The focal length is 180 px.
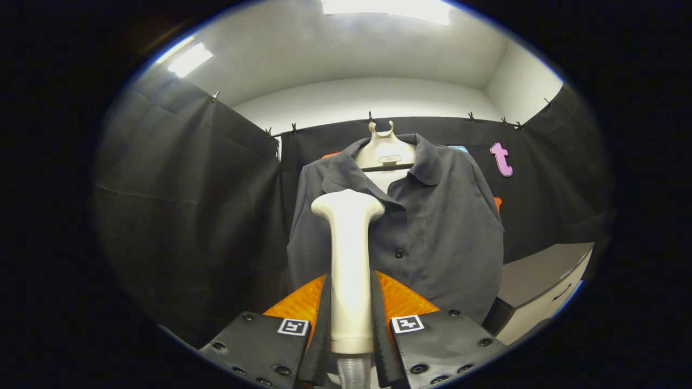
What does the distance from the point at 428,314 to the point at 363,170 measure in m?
0.341

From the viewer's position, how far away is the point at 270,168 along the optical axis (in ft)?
3.699

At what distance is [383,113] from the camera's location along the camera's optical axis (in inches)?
46.35

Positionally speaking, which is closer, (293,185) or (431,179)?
(431,179)

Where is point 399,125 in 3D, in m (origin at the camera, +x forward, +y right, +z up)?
(1.101, 0.340, 0.609)

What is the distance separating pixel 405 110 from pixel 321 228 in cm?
188.2

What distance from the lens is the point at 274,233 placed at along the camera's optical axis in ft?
3.467

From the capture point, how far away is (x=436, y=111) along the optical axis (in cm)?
159.0

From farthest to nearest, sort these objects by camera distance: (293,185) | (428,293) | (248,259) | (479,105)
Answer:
1. (479,105)
2. (293,185)
3. (248,259)
4. (428,293)

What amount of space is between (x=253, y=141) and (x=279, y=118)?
1128 mm

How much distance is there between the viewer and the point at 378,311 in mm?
82

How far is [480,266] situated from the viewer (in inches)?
9.99

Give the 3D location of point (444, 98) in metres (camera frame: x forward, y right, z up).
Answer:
(1.615, 1.175, 1.477)

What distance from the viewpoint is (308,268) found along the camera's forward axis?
1.021ft

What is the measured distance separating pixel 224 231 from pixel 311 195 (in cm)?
60.9

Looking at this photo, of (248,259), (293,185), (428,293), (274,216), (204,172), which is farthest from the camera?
(293,185)

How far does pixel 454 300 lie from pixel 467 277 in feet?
0.186

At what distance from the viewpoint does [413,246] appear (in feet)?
0.988

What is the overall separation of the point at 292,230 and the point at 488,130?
1506 mm

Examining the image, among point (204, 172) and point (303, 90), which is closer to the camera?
point (204, 172)

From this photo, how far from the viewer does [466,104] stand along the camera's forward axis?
1.561 metres

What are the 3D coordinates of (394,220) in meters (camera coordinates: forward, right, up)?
(0.323, 0.082, -0.040)

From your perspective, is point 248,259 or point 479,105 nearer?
point 248,259
